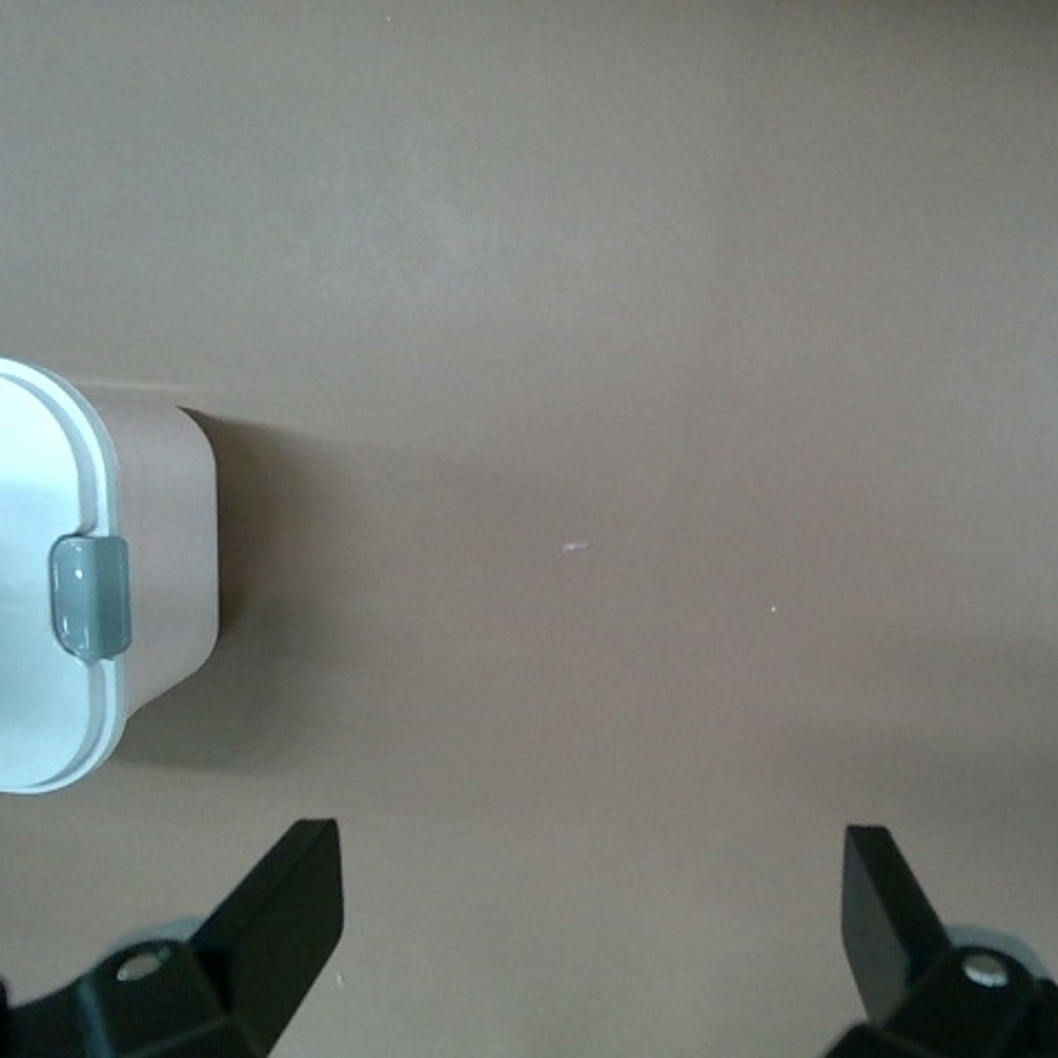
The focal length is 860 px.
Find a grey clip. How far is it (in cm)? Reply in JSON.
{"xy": [89, 597], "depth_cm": 43.9}
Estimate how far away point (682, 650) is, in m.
0.579
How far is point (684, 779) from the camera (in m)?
0.592
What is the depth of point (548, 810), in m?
0.605
